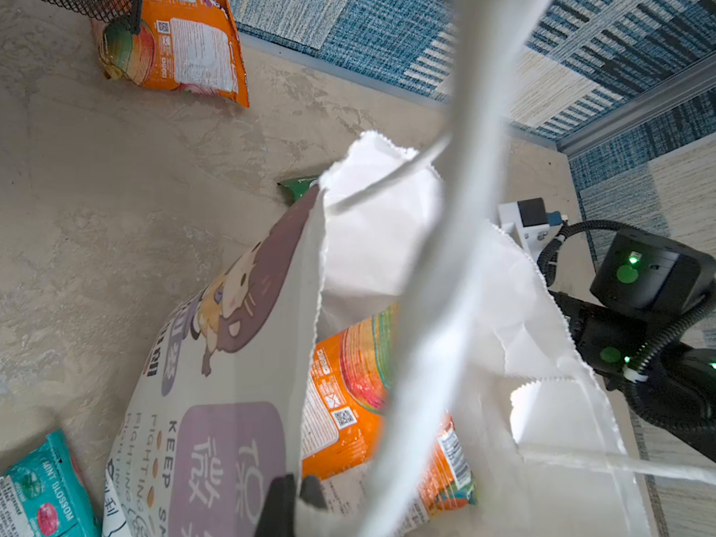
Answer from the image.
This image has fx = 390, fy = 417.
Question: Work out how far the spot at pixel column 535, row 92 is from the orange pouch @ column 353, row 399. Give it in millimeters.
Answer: 664 millimeters

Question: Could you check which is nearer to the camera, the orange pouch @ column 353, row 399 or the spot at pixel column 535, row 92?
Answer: The orange pouch @ column 353, row 399

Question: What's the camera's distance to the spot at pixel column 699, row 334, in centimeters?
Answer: 69.2 centimeters

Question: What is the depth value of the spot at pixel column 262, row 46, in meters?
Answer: 0.475 meters

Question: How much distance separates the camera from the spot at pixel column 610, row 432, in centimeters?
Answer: 20.8 centimeters

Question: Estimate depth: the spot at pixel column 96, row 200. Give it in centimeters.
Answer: 31.1 centimeters

